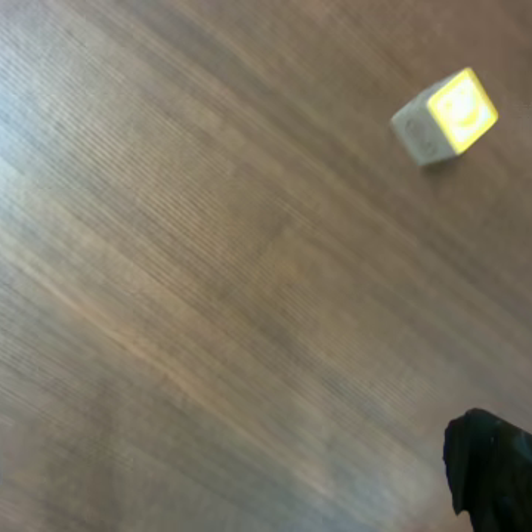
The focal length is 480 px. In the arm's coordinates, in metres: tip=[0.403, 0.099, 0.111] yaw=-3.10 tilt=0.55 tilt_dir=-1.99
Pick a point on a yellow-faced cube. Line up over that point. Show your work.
Yellow-faced cube: at (461, 110)
Spot straight below the gripper: (154, 349)
Gap right in the image ≈ 0.138 m
Gap up in the image ≈ 0.112 m
Image right, in the arm's axes = (cos(yaw), sin(yaw)) = (cos(-3.10), sin(-3.10)) = (-0.999, -0.042)
Image up, in the arm's axes = (-sin(yaw), cos(yaw)) = (0.042, -0.999)
Move = gap right * image right + gap up * image up = 0.138 * (-0.999, -0.042) + 0.112 * (0.042, -0.999) = (-0.133, -0.118) m
Target = tip + move = (0.403, 0.099) + (-0.133, -0.118) = (0.270, -0.019) m
Length of the move = sqrt((-0.133)^2 + (-0.118)^2) = 0.178 m
Already lined up (within 0.02 m)? 0.178 >= 0.02, so no
